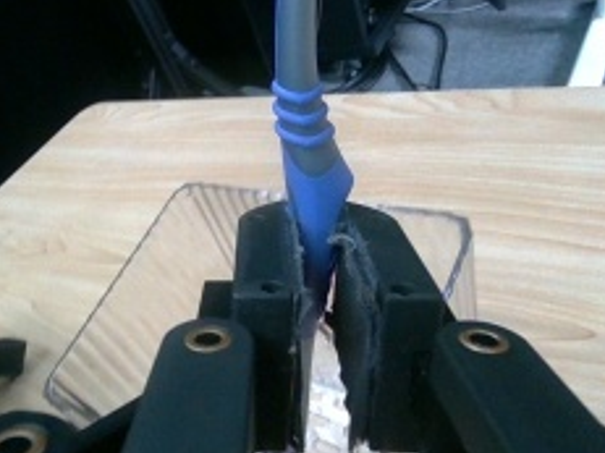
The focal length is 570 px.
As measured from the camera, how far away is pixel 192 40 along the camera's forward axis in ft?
4.384

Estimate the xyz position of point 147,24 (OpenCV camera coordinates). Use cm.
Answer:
(-35.5, -46.2, 127.9)

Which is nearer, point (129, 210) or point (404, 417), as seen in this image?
point (404, 417)

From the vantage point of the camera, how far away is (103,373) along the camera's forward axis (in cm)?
19.0

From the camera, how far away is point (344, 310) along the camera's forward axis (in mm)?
94

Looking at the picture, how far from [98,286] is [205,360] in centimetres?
33.5

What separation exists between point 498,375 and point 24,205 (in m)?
0.498

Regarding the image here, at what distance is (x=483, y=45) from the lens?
61.20 inches

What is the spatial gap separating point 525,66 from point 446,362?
4.939 ft

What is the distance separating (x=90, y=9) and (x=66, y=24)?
0.078m

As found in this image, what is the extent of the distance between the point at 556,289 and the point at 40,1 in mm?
1144

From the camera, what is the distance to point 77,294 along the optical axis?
378 mm

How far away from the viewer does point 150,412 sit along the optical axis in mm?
59

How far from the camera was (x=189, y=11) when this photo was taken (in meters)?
1.266

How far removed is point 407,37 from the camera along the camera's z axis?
67.61 inches

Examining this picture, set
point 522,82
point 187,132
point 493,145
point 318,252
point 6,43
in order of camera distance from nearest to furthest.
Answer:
1. point 318,252
2. point 493,145
3. point 187,132
4. point 6,43
5. point 522,82

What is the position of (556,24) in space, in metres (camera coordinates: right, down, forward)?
(0.650, -0.520, 1.518)

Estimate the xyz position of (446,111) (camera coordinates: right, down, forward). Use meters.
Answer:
(0.096, -0.078, 0.394)

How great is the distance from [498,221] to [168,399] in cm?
27.5

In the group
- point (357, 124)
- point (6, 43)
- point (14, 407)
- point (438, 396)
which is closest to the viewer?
point (438, 396)

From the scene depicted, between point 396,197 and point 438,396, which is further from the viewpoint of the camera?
point 396,197

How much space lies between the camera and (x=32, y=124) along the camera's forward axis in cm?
110.7

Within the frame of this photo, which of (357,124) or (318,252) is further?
(357,124)
